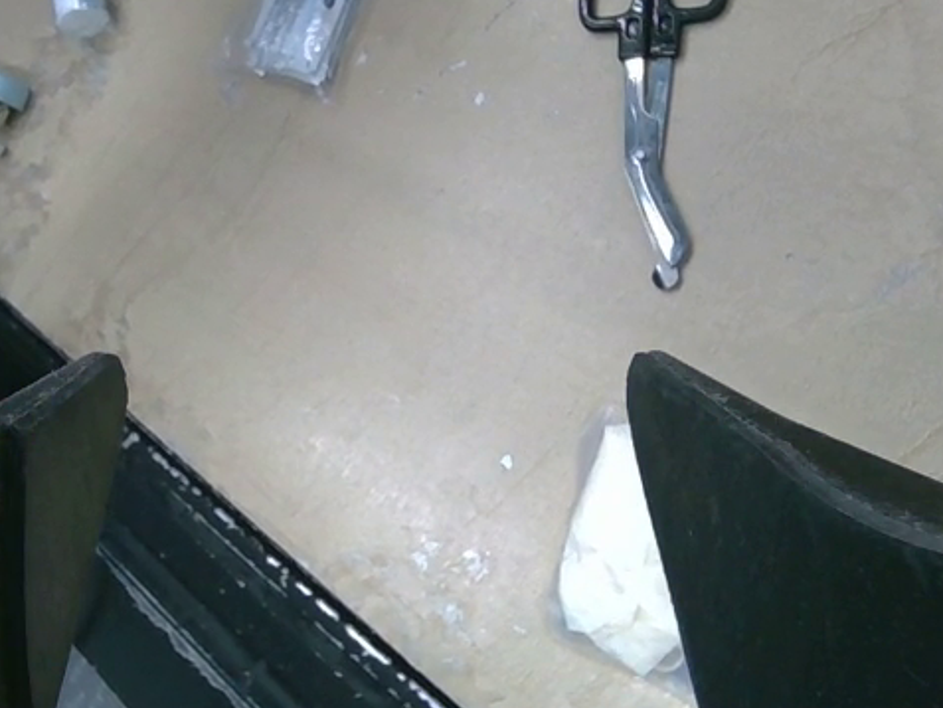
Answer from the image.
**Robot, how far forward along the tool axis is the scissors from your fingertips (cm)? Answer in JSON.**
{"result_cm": 23.0}

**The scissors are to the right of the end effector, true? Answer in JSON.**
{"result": true}

